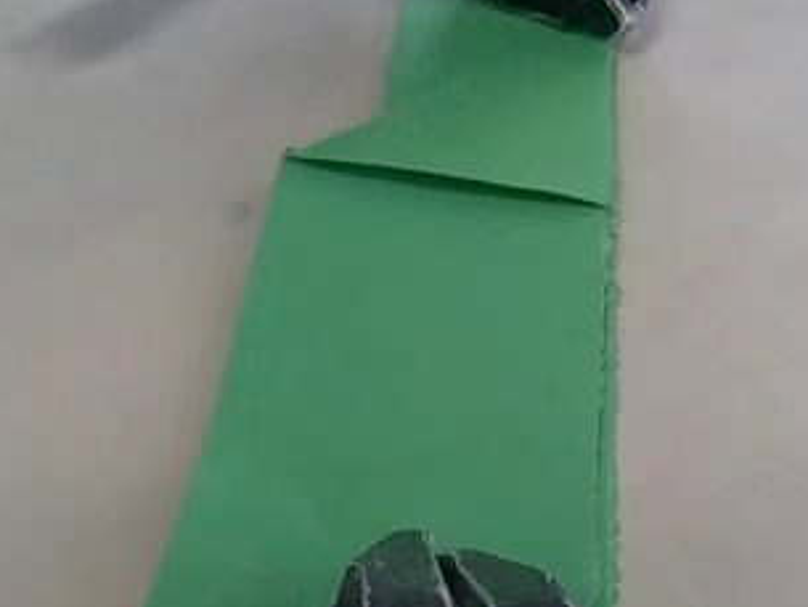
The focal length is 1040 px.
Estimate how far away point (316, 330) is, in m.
0.12
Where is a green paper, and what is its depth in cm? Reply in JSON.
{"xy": [419, 377], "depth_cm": 11.8}
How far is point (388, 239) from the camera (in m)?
0.13
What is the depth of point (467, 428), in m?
0.11
